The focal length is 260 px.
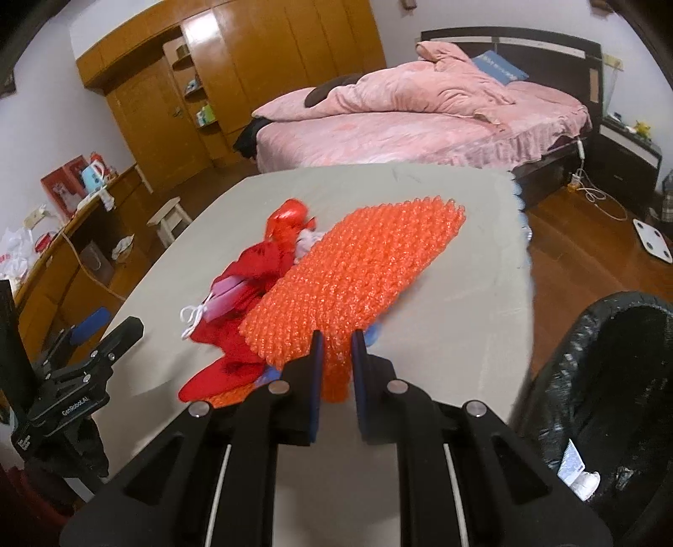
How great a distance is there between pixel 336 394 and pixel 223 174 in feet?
9.992

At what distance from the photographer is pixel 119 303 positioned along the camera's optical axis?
97.4 cm

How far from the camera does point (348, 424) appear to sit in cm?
15.9

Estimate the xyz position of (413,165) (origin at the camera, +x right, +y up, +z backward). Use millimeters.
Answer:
(129, 188, -397)

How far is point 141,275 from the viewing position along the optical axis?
1248mm

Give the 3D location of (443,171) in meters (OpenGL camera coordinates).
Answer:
(0.168, 0.166, -0.362)

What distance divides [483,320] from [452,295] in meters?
0.037

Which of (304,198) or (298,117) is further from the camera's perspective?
(298,117)

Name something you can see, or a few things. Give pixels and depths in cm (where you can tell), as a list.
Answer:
- black bag [610,379]
- orange bubble-wrap sheet [358,269]: 15.1 cm

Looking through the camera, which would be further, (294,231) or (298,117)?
(298,117)

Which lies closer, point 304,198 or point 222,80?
point 304,198

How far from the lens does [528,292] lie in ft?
0.638

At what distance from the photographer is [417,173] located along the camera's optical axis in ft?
1.227

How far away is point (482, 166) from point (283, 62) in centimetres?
280.5

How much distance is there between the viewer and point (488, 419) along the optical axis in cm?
5.8

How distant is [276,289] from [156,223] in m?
1.821

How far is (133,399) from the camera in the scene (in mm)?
206

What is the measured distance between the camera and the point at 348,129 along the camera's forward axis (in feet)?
2.652
